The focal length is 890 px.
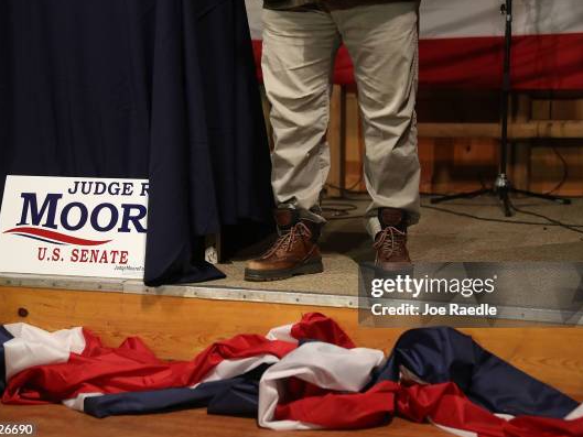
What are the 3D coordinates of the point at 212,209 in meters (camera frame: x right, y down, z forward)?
(-0.19, -0.02, 2.10)

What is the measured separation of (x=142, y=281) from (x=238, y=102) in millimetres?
535

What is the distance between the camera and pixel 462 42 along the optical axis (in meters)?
3.47

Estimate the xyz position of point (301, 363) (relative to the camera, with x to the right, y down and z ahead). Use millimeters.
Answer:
(19, 277, 1692)

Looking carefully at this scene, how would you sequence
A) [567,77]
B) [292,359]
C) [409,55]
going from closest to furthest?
[292,359], [409,55], [567,77]

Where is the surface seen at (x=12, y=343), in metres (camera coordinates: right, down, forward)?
(-0.59, 0.27, 1.88)

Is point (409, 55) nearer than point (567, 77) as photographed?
Yes

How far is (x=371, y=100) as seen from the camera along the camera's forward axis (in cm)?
207

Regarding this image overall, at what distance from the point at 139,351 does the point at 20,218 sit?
1.52 ft

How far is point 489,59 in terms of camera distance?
3.46 meters

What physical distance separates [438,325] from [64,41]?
113 cm

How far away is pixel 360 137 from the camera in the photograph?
3874 millimetres

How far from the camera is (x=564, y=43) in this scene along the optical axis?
3359 mm

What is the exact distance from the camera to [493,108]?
3.68 m

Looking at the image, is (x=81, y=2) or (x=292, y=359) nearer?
(x=292, y=359)

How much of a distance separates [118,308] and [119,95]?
513 millimetres

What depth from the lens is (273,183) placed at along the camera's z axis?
2168 millimetres

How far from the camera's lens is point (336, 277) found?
2.06 m

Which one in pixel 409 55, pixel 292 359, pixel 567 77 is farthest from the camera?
pixel 567 77

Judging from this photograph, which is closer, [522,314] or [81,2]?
[522,314]

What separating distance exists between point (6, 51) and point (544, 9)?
206 cm

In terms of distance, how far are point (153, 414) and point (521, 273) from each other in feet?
2.79

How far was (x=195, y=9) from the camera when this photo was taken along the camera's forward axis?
212cm
